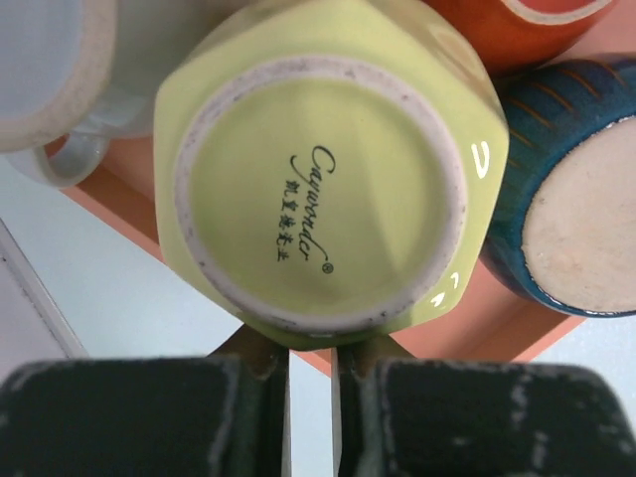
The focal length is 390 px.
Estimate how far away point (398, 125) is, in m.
0.070
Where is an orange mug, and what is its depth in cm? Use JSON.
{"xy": [517, 24], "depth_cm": 10.2}
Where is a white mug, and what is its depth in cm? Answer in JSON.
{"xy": [60, 80], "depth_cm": 7.7}
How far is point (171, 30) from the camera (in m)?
0.099
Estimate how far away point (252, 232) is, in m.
0.078
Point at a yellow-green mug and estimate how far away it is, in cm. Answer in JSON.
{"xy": [318, 168], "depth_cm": 7.4}
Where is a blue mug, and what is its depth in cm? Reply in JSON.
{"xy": [566, 199], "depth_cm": 11.0}
